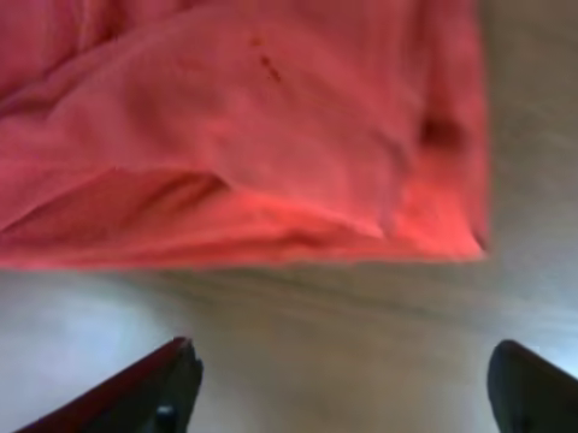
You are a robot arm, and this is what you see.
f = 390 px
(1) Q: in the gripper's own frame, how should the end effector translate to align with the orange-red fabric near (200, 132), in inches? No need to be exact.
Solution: Left 3 inches, up 1 inch.
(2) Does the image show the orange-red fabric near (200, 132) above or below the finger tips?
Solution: The orange-red fabric near (200, 132) appears above the finger tips in the image.
